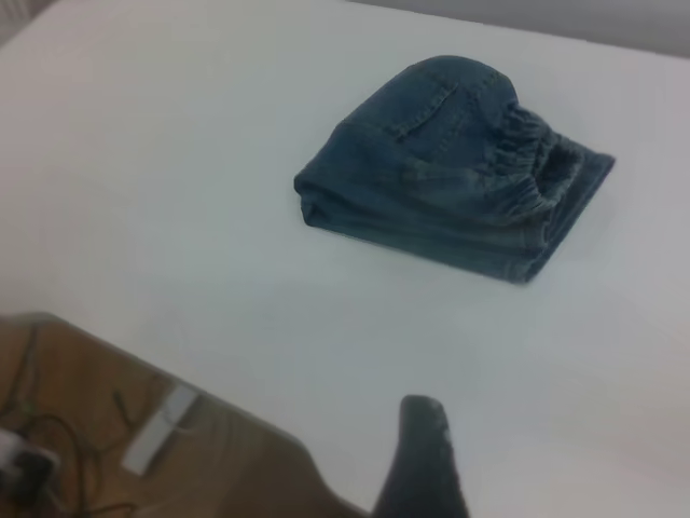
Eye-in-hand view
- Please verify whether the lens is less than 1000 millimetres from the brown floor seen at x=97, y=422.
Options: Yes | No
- Yes
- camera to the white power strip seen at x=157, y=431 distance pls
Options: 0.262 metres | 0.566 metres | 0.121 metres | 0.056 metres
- 0.566 metres
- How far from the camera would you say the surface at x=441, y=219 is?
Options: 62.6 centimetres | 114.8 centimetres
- 62.6 centimetres
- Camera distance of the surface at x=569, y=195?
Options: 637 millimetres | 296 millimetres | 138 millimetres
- 637 millimetres
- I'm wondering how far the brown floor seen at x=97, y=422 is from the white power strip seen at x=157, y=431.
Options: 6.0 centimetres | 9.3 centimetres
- 6.0 centimetres
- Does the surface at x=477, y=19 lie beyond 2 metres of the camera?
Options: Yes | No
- No
